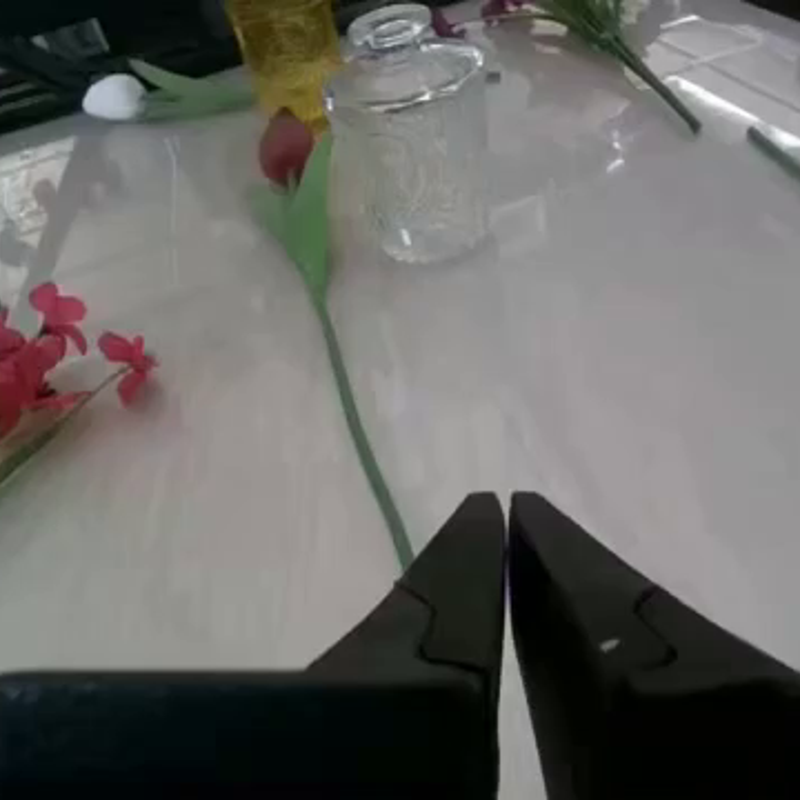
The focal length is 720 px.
in-plane offset from the tool axis to the yellow vase near 287,41 (inches; positive means right and up): [-4.1, 4.3]
required lateral move for the green stem near 318,301: left
depth to the green stem near 318,301 (inches): 12.3
depth reading for the yellow vase near 287,41 (inches): 17.4
